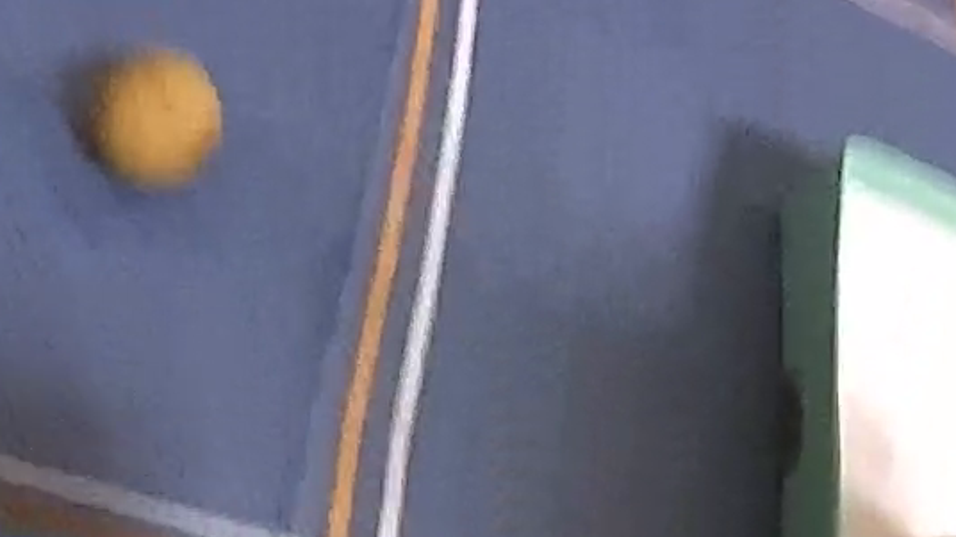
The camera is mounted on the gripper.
Would the small tan round fruit near 152,116 make it through a 0.05 metres-wide passage?
Answer:
yes
How far off is the small tan round fruit near 152,116 from whoever took this picture? Round it.
Answer:
0.20 metres
